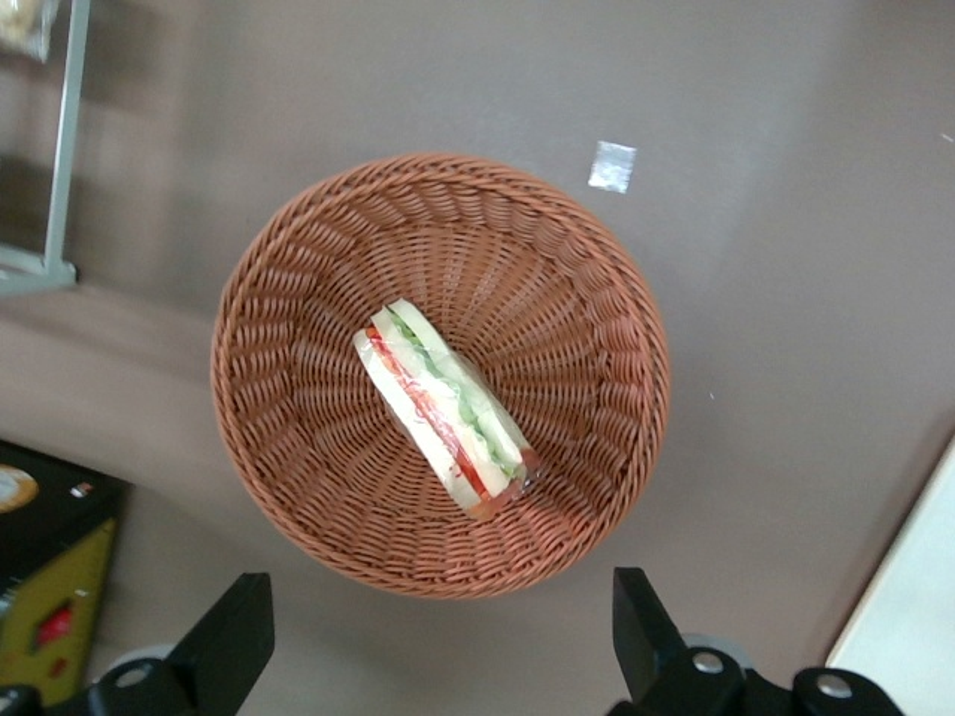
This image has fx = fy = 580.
Prompt: If a marble started at the basket @ (299, 299) and rolled straight toward the left edge of the photo, would it cross the photo's centre line? Return JSON.
Response: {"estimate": "no"}

Prompt: Between saying the basket @ (299, 299) is on the photo's right and saying it is on the photo's left, which is the mistake, the first or the second? Return JSON.
Response: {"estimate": "the first"}

Prompt: In a largest-first ranking, would it be wrong to place the basket @ (299, 299) behind the sandwich? Return JSON.
Response: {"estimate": "yes"}

